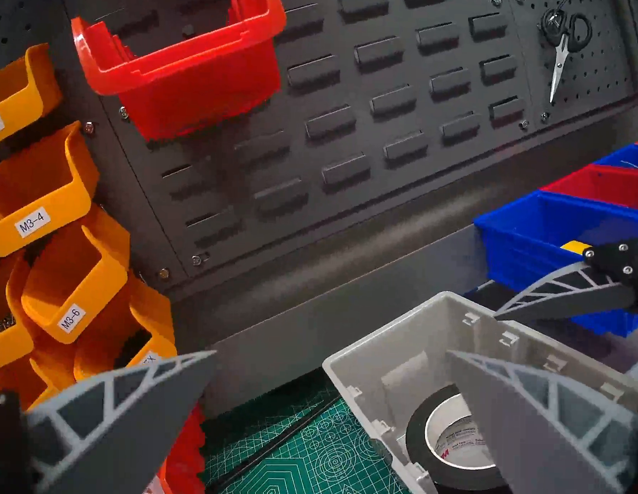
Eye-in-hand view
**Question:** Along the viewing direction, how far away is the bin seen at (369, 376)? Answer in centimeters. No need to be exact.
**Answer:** 32 cm

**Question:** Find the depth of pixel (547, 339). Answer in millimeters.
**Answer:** 241 mm

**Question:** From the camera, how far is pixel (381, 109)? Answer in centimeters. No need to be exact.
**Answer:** 36 cm

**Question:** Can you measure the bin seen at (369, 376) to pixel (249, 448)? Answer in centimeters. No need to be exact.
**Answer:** 20 cm

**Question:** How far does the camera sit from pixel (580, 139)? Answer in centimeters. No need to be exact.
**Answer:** 45 cm

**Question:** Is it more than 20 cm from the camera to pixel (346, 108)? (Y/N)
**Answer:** Y

